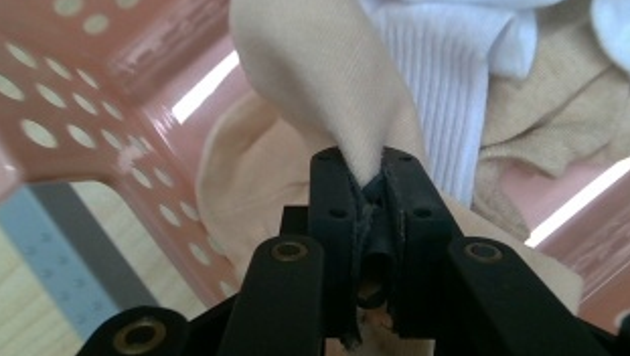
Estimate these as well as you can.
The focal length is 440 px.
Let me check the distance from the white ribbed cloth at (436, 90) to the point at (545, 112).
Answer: about 3.7 cm
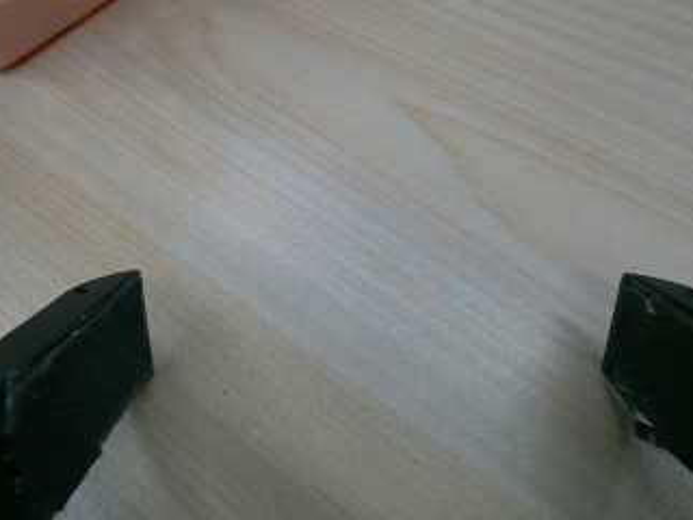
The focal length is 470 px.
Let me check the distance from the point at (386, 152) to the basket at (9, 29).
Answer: about 11.1 cm
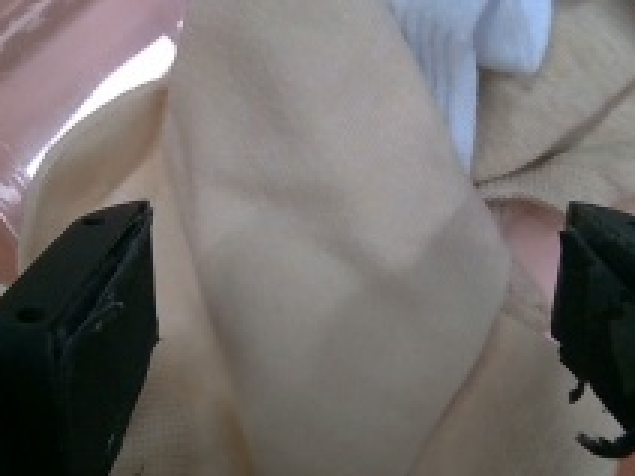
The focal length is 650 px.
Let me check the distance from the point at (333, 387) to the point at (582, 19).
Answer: about 9.4 cm
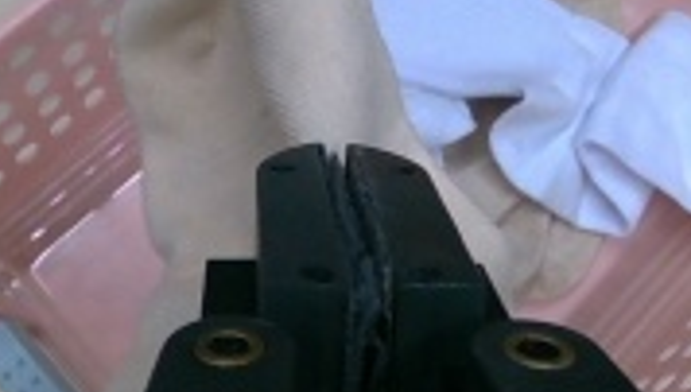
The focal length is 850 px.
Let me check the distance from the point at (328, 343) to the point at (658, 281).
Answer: about 25.0 cm
